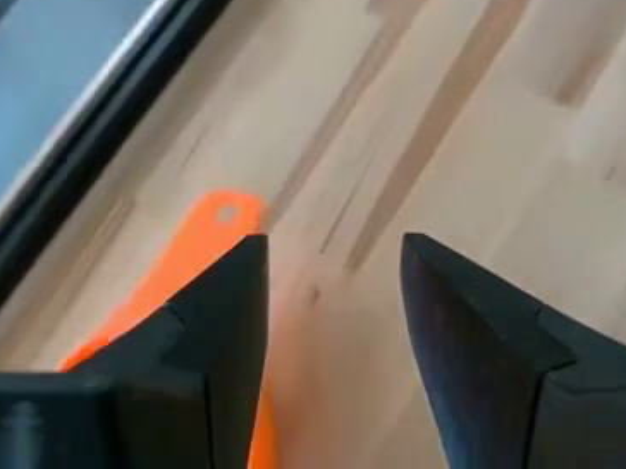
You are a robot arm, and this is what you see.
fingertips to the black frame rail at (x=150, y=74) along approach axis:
0.195 metres
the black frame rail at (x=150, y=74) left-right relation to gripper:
left
